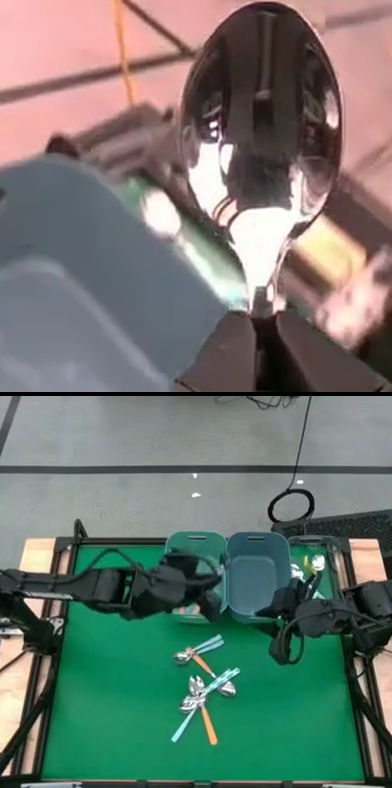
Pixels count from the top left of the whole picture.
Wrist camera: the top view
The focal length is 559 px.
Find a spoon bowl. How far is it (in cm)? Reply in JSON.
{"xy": [262, 119], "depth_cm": 10.3}
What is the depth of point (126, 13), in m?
2.829
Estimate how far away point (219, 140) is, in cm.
10.6
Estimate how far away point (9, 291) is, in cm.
51.7
